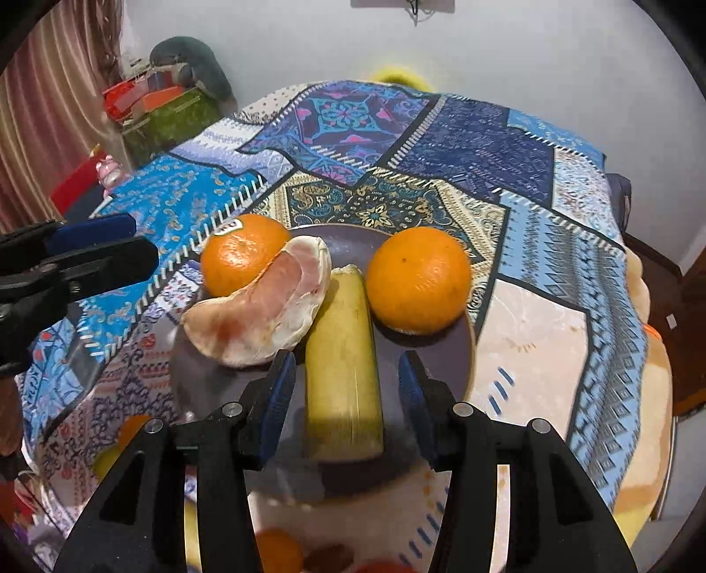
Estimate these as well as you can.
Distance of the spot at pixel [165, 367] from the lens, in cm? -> ~16.7 centimeters.
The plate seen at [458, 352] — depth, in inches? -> ~5.8 inches.
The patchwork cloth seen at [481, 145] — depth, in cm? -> ~29.0 centimeters.
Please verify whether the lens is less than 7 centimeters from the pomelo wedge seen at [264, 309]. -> No.
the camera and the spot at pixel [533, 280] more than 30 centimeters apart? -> No.
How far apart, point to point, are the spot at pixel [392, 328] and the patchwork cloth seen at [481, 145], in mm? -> ~296 millimeters.
